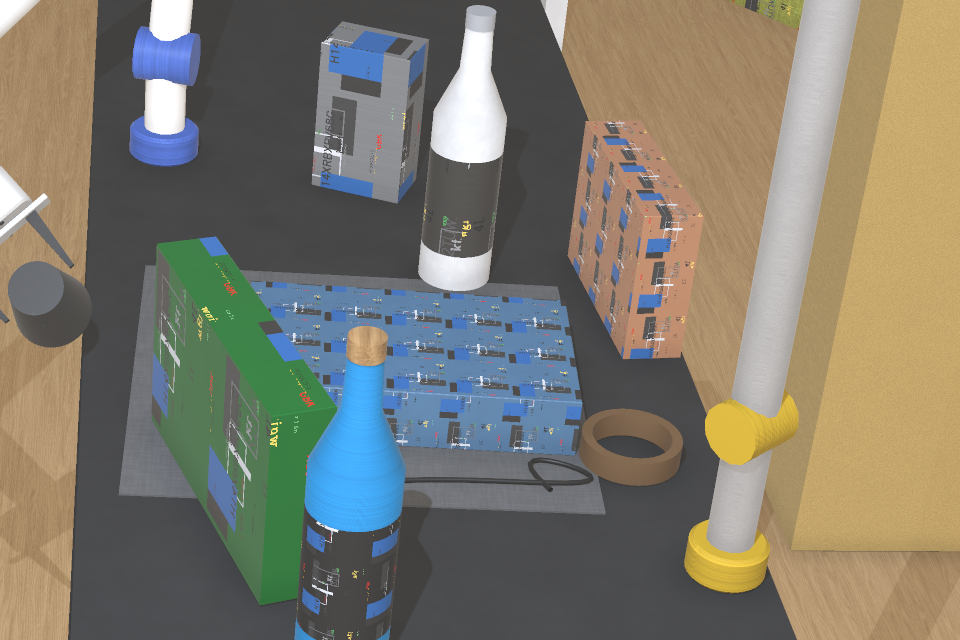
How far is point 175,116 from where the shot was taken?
2.528m

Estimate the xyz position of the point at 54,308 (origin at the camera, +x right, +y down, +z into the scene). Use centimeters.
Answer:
(-38.9, -1.1, 203.9)

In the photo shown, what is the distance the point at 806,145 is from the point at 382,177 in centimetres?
85.4

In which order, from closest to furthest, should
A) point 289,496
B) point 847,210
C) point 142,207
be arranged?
point 289,496 < point 142,207 < point 847,210

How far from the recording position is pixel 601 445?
2.121 metres

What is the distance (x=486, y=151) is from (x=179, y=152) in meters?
0.433

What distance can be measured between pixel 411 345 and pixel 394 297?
0.093 metres

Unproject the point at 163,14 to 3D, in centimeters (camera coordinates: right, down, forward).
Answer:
(-35.2, -34.0, 248.0)

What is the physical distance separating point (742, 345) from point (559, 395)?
0.275 m

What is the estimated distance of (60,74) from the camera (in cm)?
477.3

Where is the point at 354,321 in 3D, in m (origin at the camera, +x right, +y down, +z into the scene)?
(-0.121, 0.001, 2.155)

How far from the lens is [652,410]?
2.185m

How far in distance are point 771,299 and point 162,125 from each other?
96.0 cm

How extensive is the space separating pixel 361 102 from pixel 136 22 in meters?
0.548

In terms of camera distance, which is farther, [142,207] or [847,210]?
[847,210]

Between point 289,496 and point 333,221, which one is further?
point 333,221

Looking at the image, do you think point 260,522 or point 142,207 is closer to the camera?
point 260,522

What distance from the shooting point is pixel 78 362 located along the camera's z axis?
376.8cm

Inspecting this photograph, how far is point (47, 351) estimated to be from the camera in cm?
378.9

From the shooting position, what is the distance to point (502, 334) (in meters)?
2.162

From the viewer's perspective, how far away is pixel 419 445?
2081mm

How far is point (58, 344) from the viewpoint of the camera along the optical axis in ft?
6.907

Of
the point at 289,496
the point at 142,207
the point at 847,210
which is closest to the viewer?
the point at 289,496
